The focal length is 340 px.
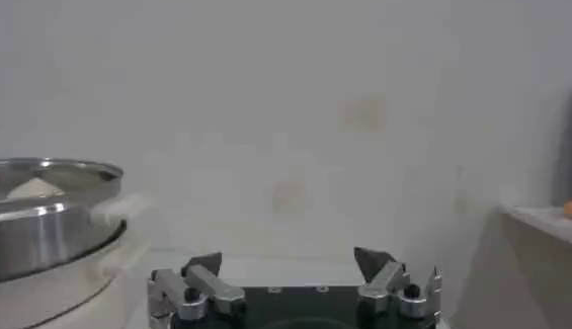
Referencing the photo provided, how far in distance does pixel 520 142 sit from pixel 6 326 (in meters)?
0.854

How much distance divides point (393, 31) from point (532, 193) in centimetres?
43.7

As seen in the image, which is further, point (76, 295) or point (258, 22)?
point (258, 22)

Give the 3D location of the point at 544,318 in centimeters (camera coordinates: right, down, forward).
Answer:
(56.4, 33.6, 72.8)

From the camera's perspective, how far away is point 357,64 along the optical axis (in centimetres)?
67.3

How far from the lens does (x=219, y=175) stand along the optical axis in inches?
27.83

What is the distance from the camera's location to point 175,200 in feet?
2.341

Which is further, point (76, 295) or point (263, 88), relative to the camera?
point (263, 88)

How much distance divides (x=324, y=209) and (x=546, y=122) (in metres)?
0.473

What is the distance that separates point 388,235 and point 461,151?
0.227m

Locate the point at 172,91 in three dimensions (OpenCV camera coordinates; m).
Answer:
(-0.232, -0.148, 0.685)

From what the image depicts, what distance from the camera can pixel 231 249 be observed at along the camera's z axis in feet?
2.388

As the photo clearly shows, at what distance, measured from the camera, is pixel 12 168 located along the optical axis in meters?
0.493

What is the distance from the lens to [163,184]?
709 mm

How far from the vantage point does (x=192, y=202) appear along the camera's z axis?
71.4 cm

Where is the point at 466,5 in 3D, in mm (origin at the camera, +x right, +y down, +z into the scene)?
(344, -302, 659)

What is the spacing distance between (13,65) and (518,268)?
114.0 cm

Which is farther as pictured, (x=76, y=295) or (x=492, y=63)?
(x=492, y=63)

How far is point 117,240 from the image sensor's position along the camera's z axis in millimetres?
397

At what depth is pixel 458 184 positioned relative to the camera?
0.700 meters

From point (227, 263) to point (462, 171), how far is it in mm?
522
